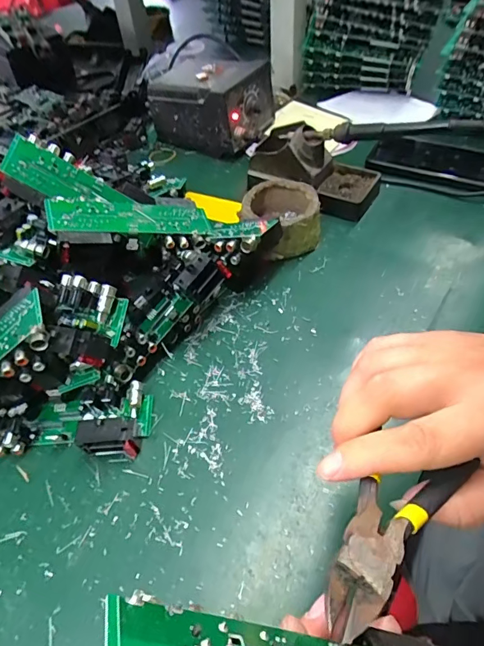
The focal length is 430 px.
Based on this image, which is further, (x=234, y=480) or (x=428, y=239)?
(x=428, y=239)

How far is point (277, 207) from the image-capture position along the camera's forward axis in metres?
0.503

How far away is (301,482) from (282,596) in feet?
0.236

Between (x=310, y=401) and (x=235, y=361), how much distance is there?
0.250ft

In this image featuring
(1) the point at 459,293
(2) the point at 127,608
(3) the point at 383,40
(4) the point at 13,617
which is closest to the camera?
(2) the point at 127,608

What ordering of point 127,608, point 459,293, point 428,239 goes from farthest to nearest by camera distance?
point 428,239, point 459,293, point 127,608

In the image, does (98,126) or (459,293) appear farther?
(98,126)

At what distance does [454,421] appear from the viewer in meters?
0.175

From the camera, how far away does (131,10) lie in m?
0.800

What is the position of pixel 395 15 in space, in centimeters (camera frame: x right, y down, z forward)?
(21.2, -42.5, 59.1)

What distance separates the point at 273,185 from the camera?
0.480m

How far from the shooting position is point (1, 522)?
0.306 meters

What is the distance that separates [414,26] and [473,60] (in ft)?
0.423

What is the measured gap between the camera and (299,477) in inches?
12.28

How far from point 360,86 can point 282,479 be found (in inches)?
24.79

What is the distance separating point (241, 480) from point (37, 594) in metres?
0.149

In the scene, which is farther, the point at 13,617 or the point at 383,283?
the point at 383,283

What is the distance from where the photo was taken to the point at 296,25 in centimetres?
64.2

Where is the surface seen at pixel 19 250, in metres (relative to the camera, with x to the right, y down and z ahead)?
(-0.189, -0.061, 0.364)

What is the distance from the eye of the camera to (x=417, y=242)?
46.0 cm

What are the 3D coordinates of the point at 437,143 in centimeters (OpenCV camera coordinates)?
(25.8, -23.7, 56.6)

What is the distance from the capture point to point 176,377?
0.377 m

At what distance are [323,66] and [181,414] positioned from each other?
0.603 meters
